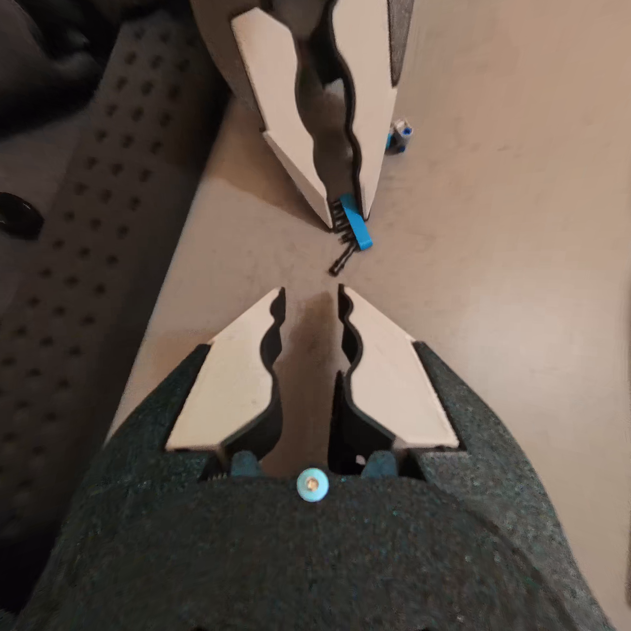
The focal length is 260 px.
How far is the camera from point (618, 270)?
0.484ft

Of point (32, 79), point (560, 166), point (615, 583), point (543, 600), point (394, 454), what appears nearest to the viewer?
point (543, 600)

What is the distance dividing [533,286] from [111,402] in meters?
0.277

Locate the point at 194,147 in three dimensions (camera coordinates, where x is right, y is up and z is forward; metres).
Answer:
(-0.087, 0.121, 0.190)

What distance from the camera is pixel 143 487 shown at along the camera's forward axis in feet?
0.180

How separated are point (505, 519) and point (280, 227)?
0.583 feet

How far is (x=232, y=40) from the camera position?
4.60 inches

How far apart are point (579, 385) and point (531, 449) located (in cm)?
4.3

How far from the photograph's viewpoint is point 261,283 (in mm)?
181

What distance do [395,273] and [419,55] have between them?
0.513ft

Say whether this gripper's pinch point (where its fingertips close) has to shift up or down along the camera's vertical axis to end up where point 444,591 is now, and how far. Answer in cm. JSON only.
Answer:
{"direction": "down", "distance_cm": 5.6}

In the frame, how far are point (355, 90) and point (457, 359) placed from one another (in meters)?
0.151

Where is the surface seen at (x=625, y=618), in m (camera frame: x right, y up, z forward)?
(0.149, -0.145, 0.127)

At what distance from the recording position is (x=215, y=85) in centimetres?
19.3

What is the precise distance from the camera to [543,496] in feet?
0.175

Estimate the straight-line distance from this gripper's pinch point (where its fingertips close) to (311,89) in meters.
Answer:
0.156

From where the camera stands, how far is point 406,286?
16.6 centimetres

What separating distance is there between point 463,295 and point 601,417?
0.304 feet

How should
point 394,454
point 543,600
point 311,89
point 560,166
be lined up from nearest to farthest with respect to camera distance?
point 543,600, point 394,454, point 560,166, point 311,89

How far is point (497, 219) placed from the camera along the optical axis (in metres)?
0.162

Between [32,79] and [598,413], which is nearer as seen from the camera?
[598,413]

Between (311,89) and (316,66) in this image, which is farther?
(311,89)

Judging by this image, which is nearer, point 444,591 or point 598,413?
point 444,591

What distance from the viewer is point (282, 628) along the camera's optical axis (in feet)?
0.119

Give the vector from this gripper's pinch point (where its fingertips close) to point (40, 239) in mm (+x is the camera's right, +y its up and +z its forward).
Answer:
(-195, 39, 37)

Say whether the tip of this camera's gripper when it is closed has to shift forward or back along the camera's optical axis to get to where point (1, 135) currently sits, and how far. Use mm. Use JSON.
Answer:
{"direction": "forward", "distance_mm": 81}

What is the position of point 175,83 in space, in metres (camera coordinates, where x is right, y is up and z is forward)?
(-0.100, 0.166, 0.189)
